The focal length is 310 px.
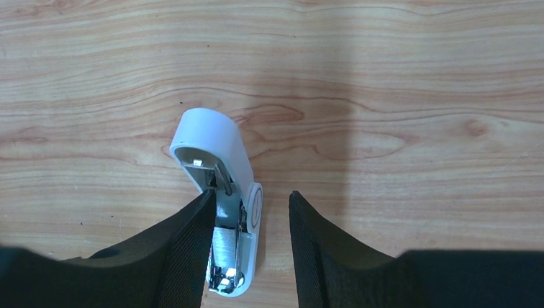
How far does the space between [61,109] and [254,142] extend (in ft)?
0.399

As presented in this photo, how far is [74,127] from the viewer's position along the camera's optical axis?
0.605 feet

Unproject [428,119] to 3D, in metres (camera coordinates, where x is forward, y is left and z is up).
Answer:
(0.149, -0.075, 0.017)

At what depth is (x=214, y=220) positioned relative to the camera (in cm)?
13.4

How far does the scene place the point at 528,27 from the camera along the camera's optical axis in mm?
136

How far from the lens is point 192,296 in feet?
0.321

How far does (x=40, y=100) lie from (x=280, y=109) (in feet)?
0.489

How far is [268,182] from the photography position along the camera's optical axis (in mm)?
169

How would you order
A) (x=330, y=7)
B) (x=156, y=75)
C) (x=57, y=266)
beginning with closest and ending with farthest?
1. (x=57, y=266)
2. (x=330, y=7)
3. (x=156, y=75)

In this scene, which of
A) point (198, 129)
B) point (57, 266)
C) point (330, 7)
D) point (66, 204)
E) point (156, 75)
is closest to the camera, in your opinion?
point (57, 266)

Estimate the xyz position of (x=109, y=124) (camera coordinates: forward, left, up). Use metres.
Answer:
(0.180, 0.096, 0.018)

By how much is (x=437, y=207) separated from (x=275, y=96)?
99 millimetres

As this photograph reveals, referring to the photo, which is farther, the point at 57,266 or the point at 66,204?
the point at 66,204

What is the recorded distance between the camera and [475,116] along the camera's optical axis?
0.478 ft

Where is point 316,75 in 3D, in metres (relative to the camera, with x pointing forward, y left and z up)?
(0.155, -0.022, 0.039)

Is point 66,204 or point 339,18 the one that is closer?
point 339,18

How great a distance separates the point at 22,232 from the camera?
0.208 m

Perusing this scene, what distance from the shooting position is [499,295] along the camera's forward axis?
0.103 feet

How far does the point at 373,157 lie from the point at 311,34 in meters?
0.068

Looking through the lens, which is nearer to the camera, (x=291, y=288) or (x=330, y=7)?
(x=330, y=7)

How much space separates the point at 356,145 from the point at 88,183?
16.3 centimetres

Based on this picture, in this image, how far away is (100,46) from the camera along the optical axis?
0.563 ft

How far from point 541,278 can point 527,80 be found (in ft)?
0.473
